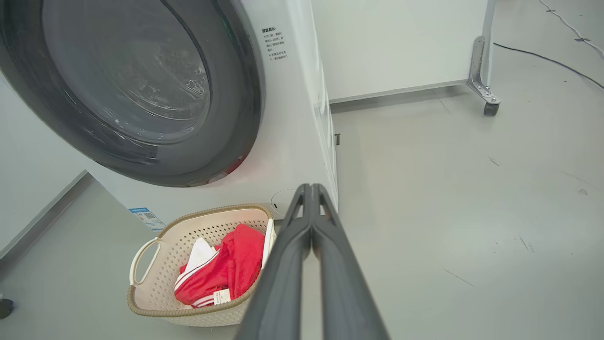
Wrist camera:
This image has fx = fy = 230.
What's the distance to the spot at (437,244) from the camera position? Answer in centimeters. 48.5 cm from the camera.
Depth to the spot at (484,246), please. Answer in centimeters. Close to 45.8 cm.
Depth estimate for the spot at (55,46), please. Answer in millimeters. I'd estimate 360 mm.
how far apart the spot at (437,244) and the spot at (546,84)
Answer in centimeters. Roughly 86.4 cm.
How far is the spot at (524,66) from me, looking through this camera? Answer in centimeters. 96.3 cm or so.
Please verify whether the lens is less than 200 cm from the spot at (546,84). Yes
